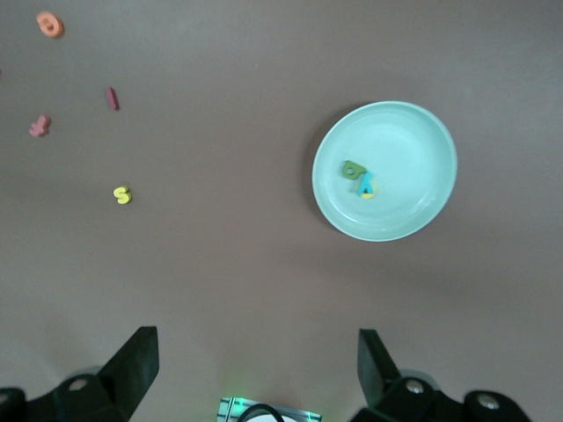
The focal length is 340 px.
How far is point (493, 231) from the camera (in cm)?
52.4
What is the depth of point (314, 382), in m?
0.628
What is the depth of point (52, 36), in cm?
43.8
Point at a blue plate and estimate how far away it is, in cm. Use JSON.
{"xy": [393, 138], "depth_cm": 47.5}
